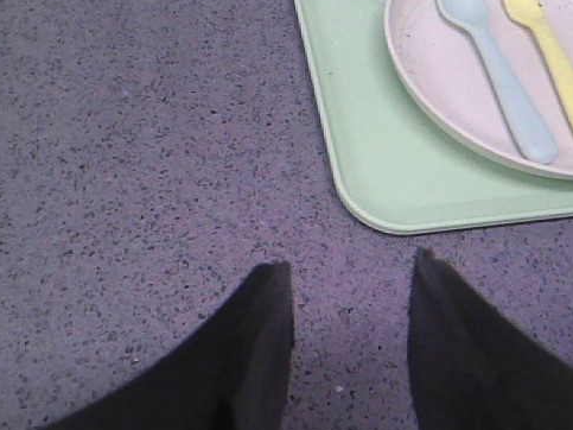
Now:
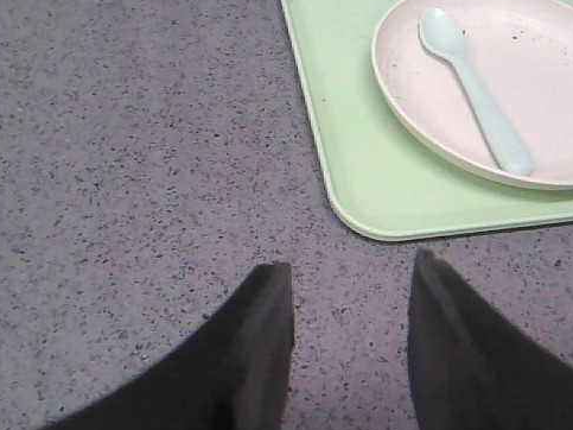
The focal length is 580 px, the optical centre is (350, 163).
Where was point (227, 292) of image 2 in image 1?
[224, 290]
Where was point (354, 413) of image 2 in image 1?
[360, 424]
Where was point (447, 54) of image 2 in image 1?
[466, 23]
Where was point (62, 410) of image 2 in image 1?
[46, 420]
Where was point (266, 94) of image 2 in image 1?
[267, 65]
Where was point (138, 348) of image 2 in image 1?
[128, 351]
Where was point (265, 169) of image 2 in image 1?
[266, 151]
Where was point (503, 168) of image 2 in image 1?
[524, 154]
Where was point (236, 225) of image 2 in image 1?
[235, 213]
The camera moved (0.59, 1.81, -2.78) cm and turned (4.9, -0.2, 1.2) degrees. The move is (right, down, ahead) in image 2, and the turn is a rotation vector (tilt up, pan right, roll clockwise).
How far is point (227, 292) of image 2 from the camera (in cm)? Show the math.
Same point in image 1: (224, 290)
Lens distortion: small
Without the rotation = (224, 290) rotated by (-4.9, 0.2, -1.2) degrees = (227, 346)
Parallax in y = 346 - 292 = 54 px
Pixels from centre = 346 - 163 = 183 px
Depth = (focal length · move down - pixels from centre · move ahead) / parallax = (580 · 1.81 - 183 · (-2.78)) / 54 = (1049.8 - (-508.74)) / 54 = 1558.54 / 54 = 28.9 cm
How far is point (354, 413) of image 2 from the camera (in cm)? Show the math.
Same point in image 1: (360, 424)
Lens distortion: small
Without the rotation = (360, 424) rotated by (-4.9, 0.2, -1.2) degrees = (369, 486)
Parallax in y = 486 - 413 = 73 px
Pixels from centre = 486 - 163 = 323 px
Depth = (focal length · move down - pixels from centre · move ahead) / parallax = (580 · 1.81 - 323 · (-2.78)) / 73 = (1049.8 - (-897.94)) / 73 = 1947.74 / 73 = 26.7 cm
